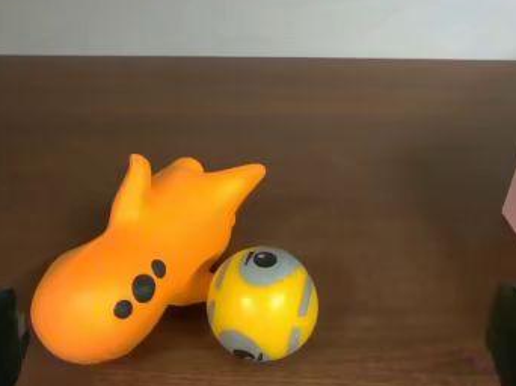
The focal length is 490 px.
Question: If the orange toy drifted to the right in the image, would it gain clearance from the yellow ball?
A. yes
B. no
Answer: B

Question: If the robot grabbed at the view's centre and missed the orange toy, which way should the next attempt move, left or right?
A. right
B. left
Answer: B

